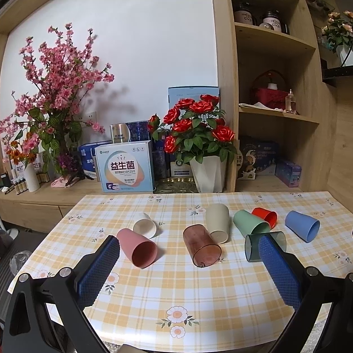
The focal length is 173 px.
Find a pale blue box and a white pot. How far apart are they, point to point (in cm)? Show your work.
Pale blue box: pixel (126, 168), depth: about 77.6 cm
White pot: pixel (208, 175), depth: about 71.3 cm
Gap in the image plane: about 37.7 cm
Depth gap = 77.6 - 71.3 = 6.3 cm
Total distance = sqrt(gap in the image plane^2 + depth gap^2) = sqrt(37.7^2 + 6.3^2) = 38.2 cm
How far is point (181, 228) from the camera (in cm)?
51.3
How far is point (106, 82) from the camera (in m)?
0.859
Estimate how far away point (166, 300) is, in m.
0.290
